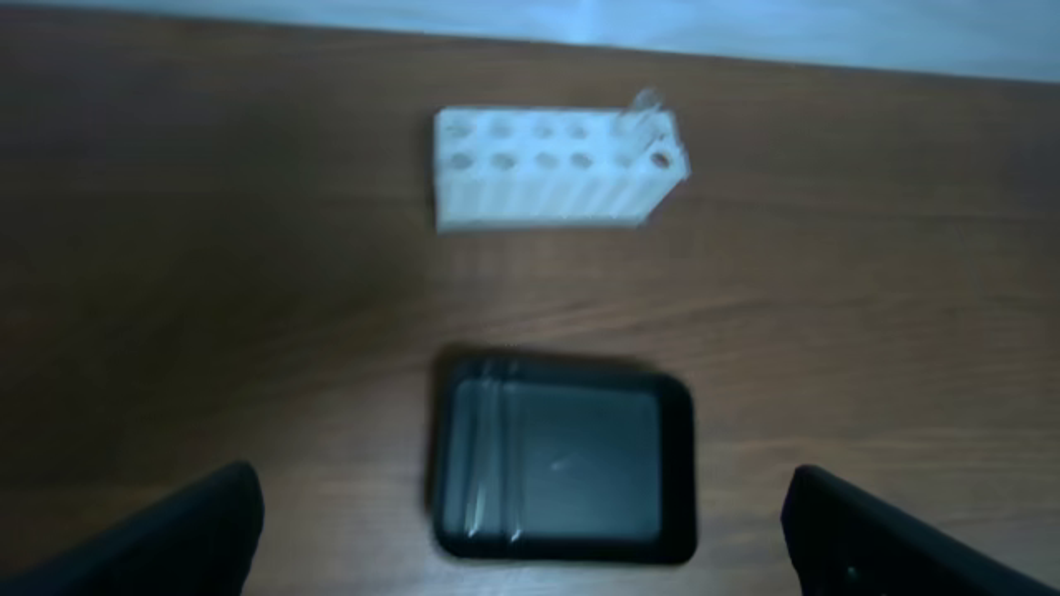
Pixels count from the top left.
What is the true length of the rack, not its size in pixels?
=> 0.193 m
